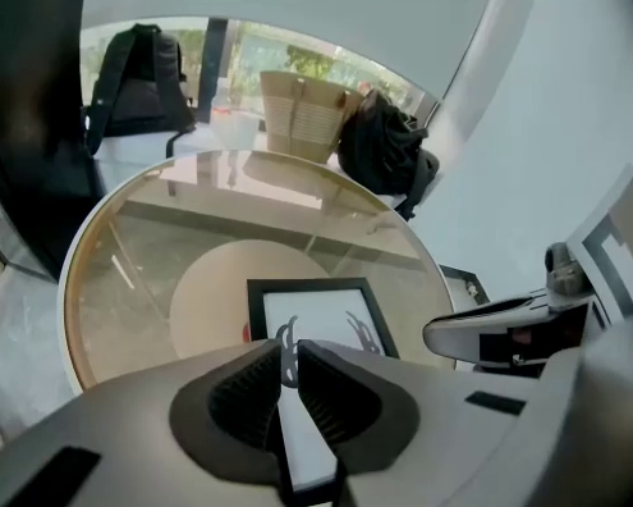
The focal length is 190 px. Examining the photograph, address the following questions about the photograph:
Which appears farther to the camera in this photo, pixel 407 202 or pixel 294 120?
pixel 407 202

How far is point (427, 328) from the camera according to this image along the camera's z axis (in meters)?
0.15

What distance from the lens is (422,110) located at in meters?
0.71

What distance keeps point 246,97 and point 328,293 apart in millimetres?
953

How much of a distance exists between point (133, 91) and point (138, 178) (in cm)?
45.9

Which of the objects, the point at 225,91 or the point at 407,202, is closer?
the point at 225,91

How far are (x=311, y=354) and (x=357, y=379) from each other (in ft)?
0.11

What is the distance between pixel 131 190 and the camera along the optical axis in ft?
0.69

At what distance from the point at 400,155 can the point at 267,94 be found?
44.8cm

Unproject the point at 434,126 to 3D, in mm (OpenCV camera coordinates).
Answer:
(521, -530, 685)

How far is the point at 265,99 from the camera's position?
478 millimetres

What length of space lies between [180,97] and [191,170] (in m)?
0.35

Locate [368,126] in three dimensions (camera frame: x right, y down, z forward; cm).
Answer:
(15.6, -35.1, 47.8)

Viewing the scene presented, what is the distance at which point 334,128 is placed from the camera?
0.57 m

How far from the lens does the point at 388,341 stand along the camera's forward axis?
202 millimetres

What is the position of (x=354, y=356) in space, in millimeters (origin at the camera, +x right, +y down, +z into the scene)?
(20, 50, 89)

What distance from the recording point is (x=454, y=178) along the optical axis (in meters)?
0.67

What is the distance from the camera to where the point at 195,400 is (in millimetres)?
46

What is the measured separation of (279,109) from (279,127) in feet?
0.18

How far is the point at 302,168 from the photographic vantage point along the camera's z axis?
472 millimetres

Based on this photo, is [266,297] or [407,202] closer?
[266,297]

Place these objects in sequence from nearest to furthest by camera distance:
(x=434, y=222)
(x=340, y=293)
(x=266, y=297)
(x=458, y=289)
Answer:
(x=266, y=297) < (x=340, y=293) < (x=434, y=222) < (x=458, y=289)

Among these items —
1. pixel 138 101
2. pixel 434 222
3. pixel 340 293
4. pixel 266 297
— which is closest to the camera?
pixel 266 297
